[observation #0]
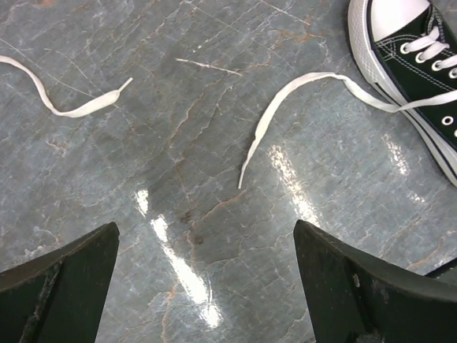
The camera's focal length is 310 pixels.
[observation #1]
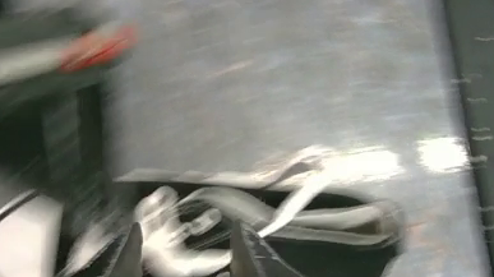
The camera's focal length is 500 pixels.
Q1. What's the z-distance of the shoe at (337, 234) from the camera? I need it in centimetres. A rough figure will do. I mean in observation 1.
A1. 26 centimetres

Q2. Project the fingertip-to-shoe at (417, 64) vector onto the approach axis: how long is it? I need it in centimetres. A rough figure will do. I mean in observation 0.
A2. 19 centimetres

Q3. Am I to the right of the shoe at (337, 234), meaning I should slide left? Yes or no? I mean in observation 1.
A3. no

